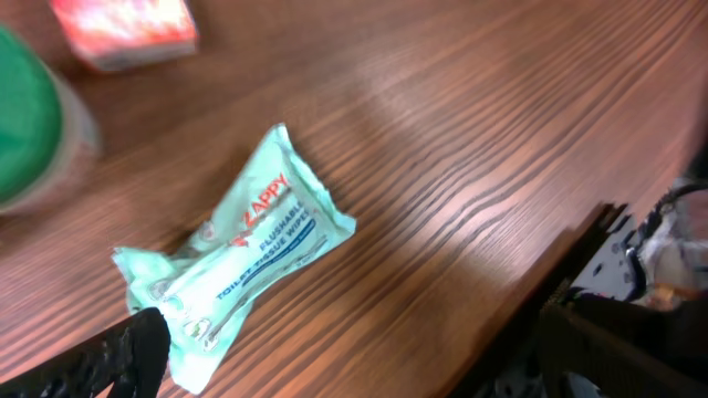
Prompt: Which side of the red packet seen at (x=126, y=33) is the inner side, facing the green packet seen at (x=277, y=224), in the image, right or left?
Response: right

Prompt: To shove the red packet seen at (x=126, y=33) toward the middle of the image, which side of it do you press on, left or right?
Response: left

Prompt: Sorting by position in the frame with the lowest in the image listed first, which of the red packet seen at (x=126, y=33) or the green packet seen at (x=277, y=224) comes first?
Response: the green packet

